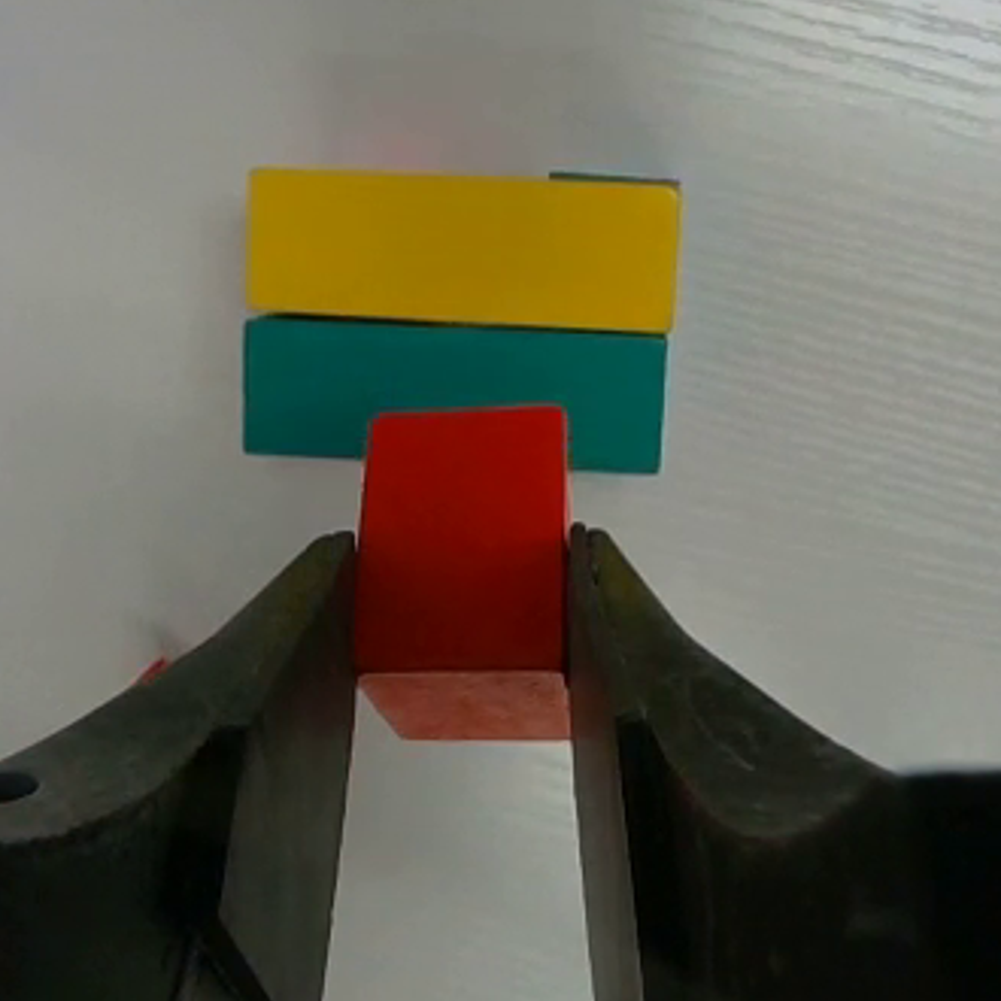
Query: Would shoving the yellow bar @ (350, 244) leftward bring it closer to the middle of the picture?
Result: No.
Query: If the yellow bar were knocked straight sideways toward the farther of the photo's left and right edges, which edge would it head for, right or left?
Result: Right.
Query: Which way should the teal block @ (323, 377) slide to reach the farther side edge of the photo, left or right?
Result: Right.
